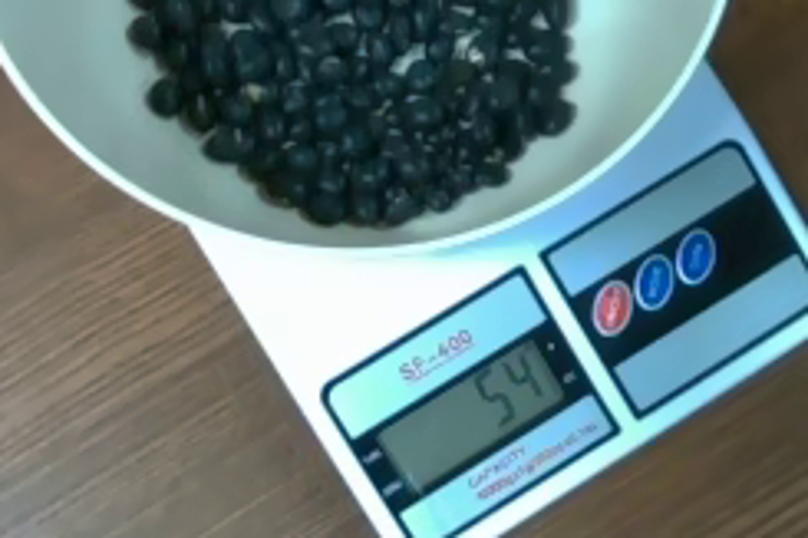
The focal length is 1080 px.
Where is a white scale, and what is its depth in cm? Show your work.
Pixel: (493, 361)
Endpoints: (304, 414), (754, 139)
Size in the image = √((754 − 304)² + (414 − 139)²) = 527 px
Actual size ≈ 15.2 cm
Depth = focal length × actual size / size in the image = 1080 × 15.2 / 527 = 31.1 cm
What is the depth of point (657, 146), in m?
0.308
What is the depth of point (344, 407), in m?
0.298
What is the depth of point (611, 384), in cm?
30.8
